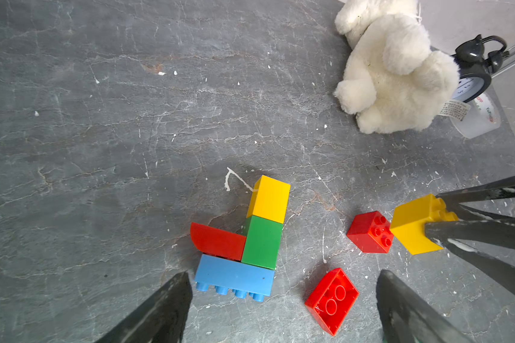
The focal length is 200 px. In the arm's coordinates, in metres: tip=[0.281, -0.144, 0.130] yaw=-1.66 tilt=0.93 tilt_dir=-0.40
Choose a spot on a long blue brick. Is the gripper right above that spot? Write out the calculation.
Long blue brick: pixel (240, 277)
Going straight down, the gripper lands at: (245, 275)
Gap right in the picture ≈ -0.004 m
Gap up in the picture ≈ -0.001 m
Picture right, in the arm's axes = (cos(yaw), sin(yaw)) = (cos(-1.66), sin(-1.66)) = (-0.089, -0.996)
Picture up, in the arm's axes = (-sin(yaw), cos(yaw)) = (0.996, -0.089)
Move = gap right × picture right + gap up × picture up = -0.004 × (-0.089, -0.996) + (-0.001) × (0.996, -0.089) = (-0.001, 0.004) m
New position = tip + move = (0.281, -0.144) + (-0.001, 0.004) = (0.280, -0.140) m
Distance to move = √((-0.001)² + 0.004²) = 0.004 m
Lined up (within 0.02 m)? 0.004 < 0.02, so yes
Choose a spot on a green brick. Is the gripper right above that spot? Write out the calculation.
Green brick: pixel (263, 231)
Going straight down, the gripper lands at: (245, 275)
Gap right in the picture ≈ 0.014 m
Gap up in the picture ≈ 0.034 m
Picture right, in the arm's axes = (cos(yaw), sin(yaw)) = (cos(-1.66), sin(-1.66)) = (-0.089, -0.996)
Picture up, in the arm's axes = (-sin(yaw), cos(yaw)) = (0.996, -0.089)
Move = gap right × picture right + gap up × picture up = 0.014 × (-0.089, -0.996) + 0.034 × (0.996, -0.089) = (0.033, -0.017) m
New position = tip + move = (0.281, -0.144) + (0.033, -0.017) = (0.314, -0.161) m
Distance to move = √(0.033² + (-0.017)²) = 0.037 m
Lined up (within 0.02 m)? 0.037 ≥ 0.02, so no
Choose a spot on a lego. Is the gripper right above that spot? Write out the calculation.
Lego: pixel (330, 301)
Going straight down, the gripper lands at: (245, 275)
Gap right in the picture ≈ 0.092 m
Gap up in the picture ≈ -0.025 m
Picture right, in the arm's axes = (cos(yaw), sin(yaw)) = (cos(-1.66), sin(-1.66)) = (-0.089, -0.996)
Picture up, in the arm's axes = (-sin(yaw), cos(yaw)) = (0.996, -0.089)
Move = gap right × picture right + gap up × picture up = 0.092 × (-0.089, -0.996) + (-0.025) × (0.996, -0.089) = (-0.033, -0.089) m
New position = tip + move = (0.281, -0.144) + (-0.033, -0.089) = (0.248, -0.233) m
Distance to move = √((-0.033)² + (-0.089)²) = 0.095 m
Lined up (within 0.02 m)? 0.095 ≥ 0.02, so no
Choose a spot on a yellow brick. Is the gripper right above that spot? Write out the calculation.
Yellow brick: pixel (269, 201)
Going straight down, the gripper lands at: (245, 275)
Gap right in the picture ≈ 0.019 m
Gap up in the picture ≈ 0.061 m
Picture right, in the arm's axes = (cos(yaw), sin(yaw)) = (cos(-1.66), sin(-1.66)) = (-0.089, -0.996)
Picture up, in the arm's axes = (-sin(yaw), cos(yaw)) = (0.996, -0.089)
Move = gap right × picture right + gap up × picture up = 0.019 × (-0.089, -0.996) + 0.061 × (0.996, -0.089) = (0.059, -0.024) m
New position = tip + move = (0.281, -0.144) + (0.059, -0.024) = (0.340, -0.168) m
Distance to move = √(0.059² + (-0.024)²) = 0.064 m
Lined up (within 0.02 m)? 0.064 ≥ 0.02, so no
